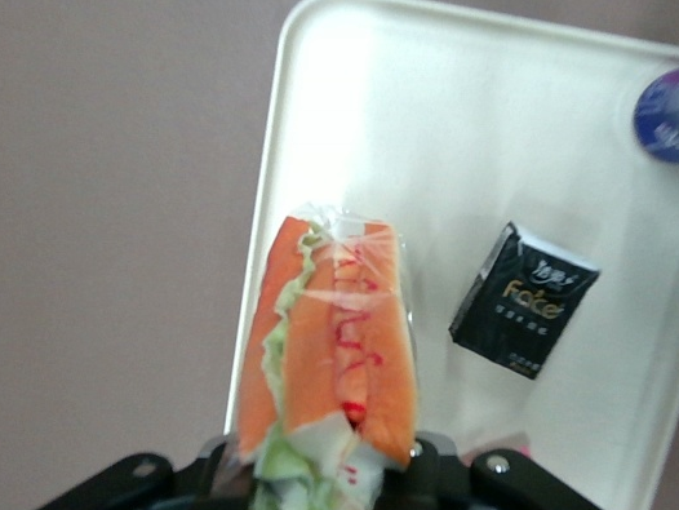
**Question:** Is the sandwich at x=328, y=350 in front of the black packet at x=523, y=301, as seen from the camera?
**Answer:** Yes.

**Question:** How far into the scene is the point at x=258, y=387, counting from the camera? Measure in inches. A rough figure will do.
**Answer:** Approx. 5 in.

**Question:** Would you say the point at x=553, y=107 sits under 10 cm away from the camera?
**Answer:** No.

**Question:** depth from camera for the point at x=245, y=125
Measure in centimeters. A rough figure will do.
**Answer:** Approx. 29 cm.

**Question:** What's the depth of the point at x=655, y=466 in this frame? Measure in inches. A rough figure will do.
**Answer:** Approx. 12 in.

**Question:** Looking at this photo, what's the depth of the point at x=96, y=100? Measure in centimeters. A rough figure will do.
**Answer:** Approx. 29 cm.

